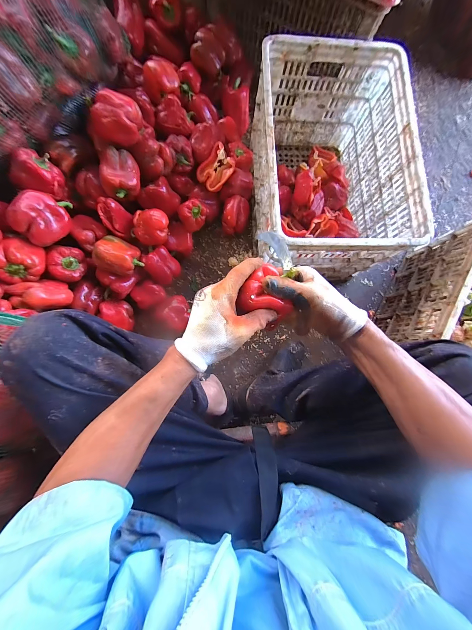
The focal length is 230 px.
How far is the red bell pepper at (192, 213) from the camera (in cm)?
67.1
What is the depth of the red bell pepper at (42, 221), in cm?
54.9
